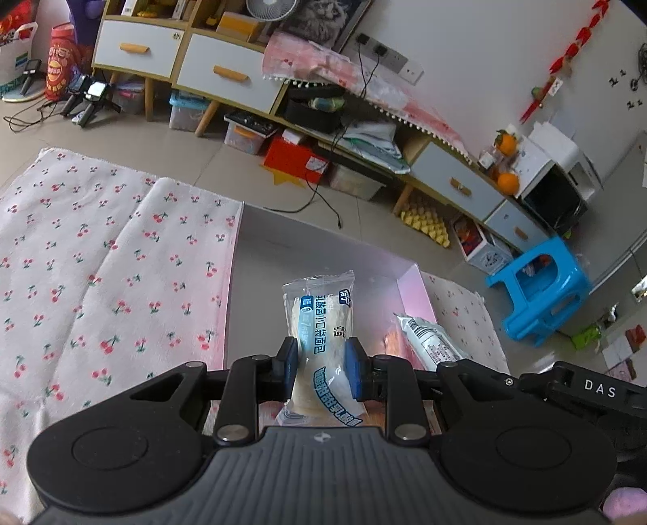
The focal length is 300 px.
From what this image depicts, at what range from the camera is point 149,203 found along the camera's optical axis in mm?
301

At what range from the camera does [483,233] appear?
1.316 meters

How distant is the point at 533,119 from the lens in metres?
1.039

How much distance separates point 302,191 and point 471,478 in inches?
42.36

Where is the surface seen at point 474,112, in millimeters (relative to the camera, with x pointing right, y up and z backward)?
(693, 730, -1082)

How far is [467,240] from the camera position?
1.401 metres

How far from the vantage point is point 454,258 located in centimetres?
131.8

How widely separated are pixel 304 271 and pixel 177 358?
18.0 centimetres

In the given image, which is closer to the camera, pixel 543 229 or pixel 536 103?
pixel 536 103

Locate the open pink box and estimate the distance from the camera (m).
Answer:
[417,299], 0.386 m

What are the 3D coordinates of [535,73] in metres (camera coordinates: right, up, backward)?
(0.993, 0.929, -0.878)

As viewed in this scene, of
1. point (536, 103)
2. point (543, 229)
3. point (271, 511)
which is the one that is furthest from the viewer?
point (543, 229)

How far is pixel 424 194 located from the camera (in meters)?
1.451

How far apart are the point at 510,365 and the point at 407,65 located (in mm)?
1325

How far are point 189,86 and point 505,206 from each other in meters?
1.361

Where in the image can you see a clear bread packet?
(320,319)

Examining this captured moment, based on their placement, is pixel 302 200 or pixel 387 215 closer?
pixel 302 200

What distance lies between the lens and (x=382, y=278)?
0.416 metres

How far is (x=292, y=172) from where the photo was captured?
42.27 inches
